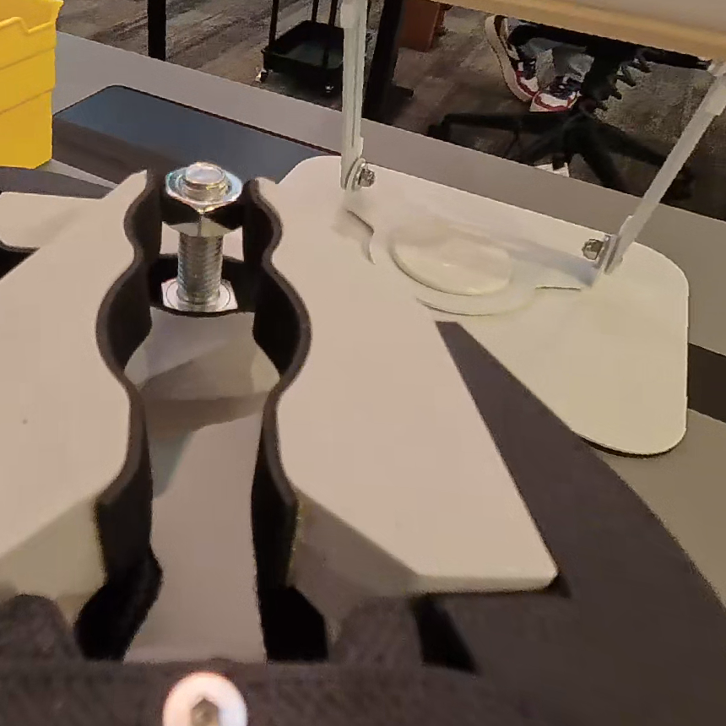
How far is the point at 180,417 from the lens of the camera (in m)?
0.140

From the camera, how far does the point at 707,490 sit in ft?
1.037

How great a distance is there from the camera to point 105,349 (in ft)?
0.280

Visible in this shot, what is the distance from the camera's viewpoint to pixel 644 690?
6.7 centimetres

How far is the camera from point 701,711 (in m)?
0.067
